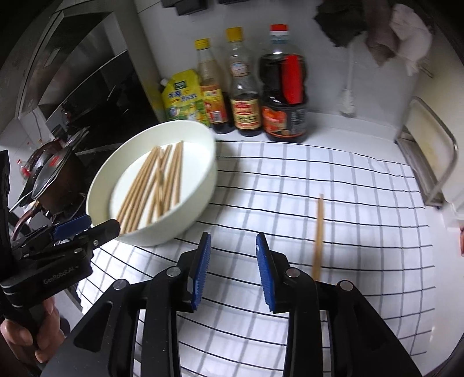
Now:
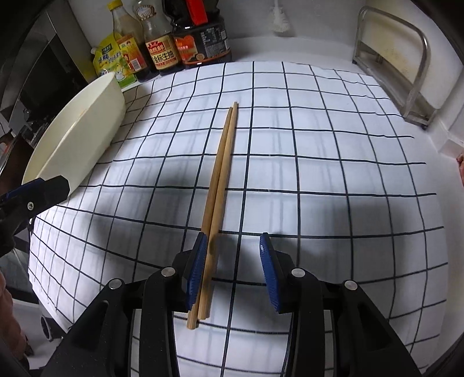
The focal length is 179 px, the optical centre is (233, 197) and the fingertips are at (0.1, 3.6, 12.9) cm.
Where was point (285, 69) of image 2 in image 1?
[354, 163]
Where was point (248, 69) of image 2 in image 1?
[327, 158]
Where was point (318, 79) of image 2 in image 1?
[373, 175]
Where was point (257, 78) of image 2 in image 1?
[335, 170]
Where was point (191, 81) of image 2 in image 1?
[280, 158]
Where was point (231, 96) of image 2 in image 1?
[317, 185]
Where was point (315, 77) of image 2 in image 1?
[372, 172]
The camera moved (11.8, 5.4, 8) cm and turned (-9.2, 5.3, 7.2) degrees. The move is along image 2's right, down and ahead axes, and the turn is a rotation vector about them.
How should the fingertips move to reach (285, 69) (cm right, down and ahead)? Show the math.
In image 1: (354, 163)
Lens distortion: too large to triangulate
Estimated depth ≈ 21.3 cm
Right of the camera ≈ 8.1 cm
Down from the camera ≈ -19.7 cm
Offset = (right, down, depth) - fingertips = (8.1, -19.7, 21.3) - (0.1, 3.6, 12.9) = (8.0, -23.3, 8.4) cm
Between the fingers? no
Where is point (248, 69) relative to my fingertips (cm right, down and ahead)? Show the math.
In image 1: (327, 158)
Lens distortion: too large to triangulate
Estimated depth ≈ 22.3 cm
Right of the camera ≈ 2.4 cm
Down from the camera ≈ -19.9 cm
Offset = (right, down, depth) - fingertips = (2.4, -19.9, 22.3) - (0.1, 3.6, 12.9) = (2.3, -23.5, 9.4) cm
Between the fingers? no
